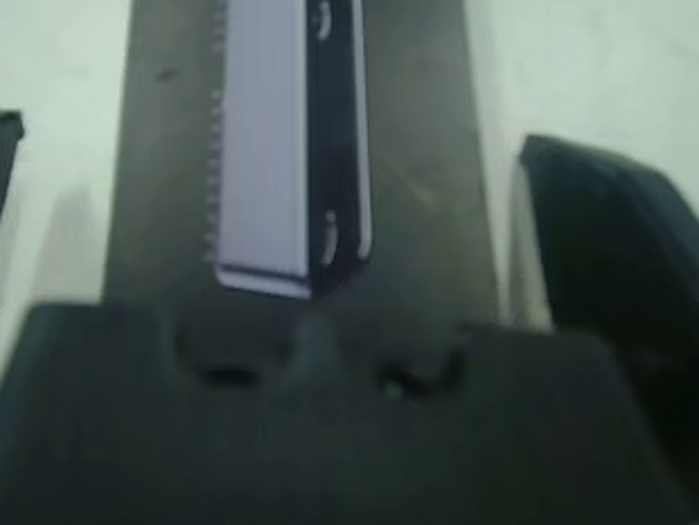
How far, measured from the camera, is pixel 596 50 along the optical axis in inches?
4.97

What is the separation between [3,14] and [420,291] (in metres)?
0.109

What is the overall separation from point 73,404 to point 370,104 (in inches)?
2.56

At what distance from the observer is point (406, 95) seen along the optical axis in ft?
0.331

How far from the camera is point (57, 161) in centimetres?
12.6

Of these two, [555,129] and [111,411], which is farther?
[555,129]

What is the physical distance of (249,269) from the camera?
0.300ft

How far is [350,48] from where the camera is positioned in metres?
0.101

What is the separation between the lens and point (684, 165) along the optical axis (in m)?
0.121

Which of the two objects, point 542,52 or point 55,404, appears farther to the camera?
point 542,52

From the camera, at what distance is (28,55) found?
13.0 cm

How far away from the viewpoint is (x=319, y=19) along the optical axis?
100mm

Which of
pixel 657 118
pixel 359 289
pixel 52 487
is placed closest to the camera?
pixel 52 487

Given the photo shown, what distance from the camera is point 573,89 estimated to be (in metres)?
0.125

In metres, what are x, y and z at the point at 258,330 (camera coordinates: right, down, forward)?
(-0.012, 0.009, 0.089)

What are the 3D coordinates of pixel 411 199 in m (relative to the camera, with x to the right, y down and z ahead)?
(0.009, -0.009, 0.097)

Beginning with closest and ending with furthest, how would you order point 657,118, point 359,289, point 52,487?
1. point 52,487
2. point 359,289
3. point 657,118

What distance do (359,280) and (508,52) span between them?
6.1 centimetres

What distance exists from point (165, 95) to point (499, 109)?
2.41 inches

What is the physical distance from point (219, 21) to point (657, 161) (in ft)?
0.260

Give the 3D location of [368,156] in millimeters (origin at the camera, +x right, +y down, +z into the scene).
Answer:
(3, -16, 98)
